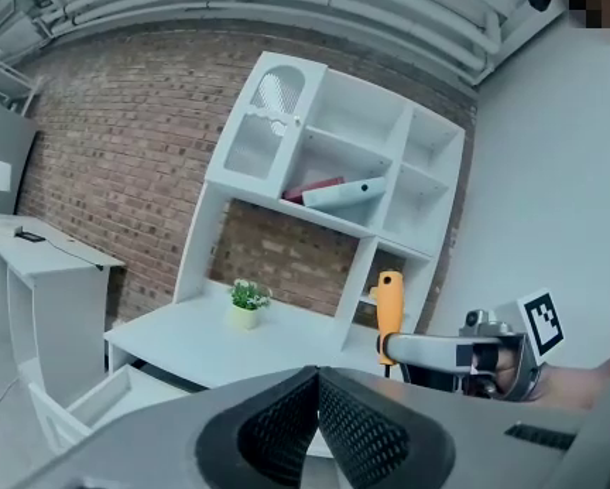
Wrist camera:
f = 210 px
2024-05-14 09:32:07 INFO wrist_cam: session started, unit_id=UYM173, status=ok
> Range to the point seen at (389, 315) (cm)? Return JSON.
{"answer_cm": 18.6}
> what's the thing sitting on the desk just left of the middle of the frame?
It's a small potted plant with green leaves.
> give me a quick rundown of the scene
A white desk with a hutch of shelves and a glass-panelled door stands against a brick wall, with a potted plant on the desktop and a couple of binders on a shelf. A drawer is pulled open at the lower left. Dark gripper fingers are in the foreground, and a hand with another gripper-like device and a square marker is on the right.
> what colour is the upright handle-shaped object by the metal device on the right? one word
Orange
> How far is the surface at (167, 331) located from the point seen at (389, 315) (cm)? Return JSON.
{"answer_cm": 67.3}
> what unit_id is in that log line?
UYM173
